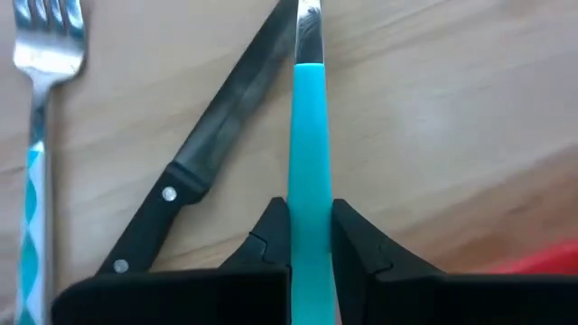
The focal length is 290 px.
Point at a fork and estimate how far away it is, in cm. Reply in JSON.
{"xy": [41, 81], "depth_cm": 12.4}
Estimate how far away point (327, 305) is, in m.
0.10
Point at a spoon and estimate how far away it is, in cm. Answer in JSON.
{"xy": [307, 154], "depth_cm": 9.5}
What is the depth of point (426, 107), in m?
0.13
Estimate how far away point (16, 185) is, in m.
0.13
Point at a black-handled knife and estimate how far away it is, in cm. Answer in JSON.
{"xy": [195, 162], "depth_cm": 12.5}
